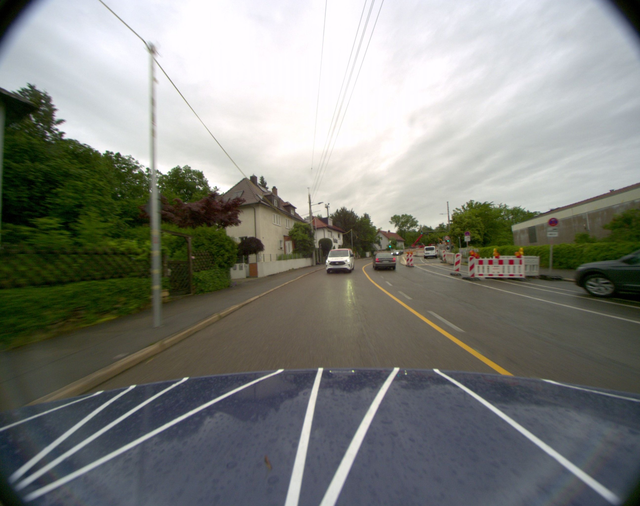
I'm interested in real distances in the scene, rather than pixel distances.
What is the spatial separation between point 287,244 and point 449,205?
39234 mm

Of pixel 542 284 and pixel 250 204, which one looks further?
pixel 250 204

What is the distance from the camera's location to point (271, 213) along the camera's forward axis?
25.1m

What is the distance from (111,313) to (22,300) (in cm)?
163

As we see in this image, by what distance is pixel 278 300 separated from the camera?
337 inches

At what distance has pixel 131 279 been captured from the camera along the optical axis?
6.48 meters

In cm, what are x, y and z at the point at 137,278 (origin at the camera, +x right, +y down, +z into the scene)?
(-554, 67, 677)

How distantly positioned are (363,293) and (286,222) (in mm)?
21043

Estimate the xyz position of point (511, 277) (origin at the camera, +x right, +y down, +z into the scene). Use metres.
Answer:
(9.01, 1.02, 10.63)

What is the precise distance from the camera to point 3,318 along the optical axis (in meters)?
3.86

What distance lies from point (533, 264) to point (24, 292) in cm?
1770

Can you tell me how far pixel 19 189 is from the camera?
1142cm

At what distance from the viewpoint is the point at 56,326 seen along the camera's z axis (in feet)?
15.1

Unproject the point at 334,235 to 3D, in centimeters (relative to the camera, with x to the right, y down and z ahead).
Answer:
(268, -406, 4613)

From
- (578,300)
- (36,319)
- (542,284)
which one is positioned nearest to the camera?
(36,319)

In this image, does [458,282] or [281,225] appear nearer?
[458,282]

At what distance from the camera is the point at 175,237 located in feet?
27.3

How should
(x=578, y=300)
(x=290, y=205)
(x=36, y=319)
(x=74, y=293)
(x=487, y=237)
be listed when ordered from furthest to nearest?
(x=487, y=237)
(x=290, y=205)
(x=578, y=300)
(x=74, y=293)
(x=36, y=319)

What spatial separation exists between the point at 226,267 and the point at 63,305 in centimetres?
650

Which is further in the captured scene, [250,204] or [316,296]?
[250,204]

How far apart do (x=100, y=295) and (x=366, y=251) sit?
53.4 m

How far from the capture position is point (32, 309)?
427cm

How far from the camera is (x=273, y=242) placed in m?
25.0
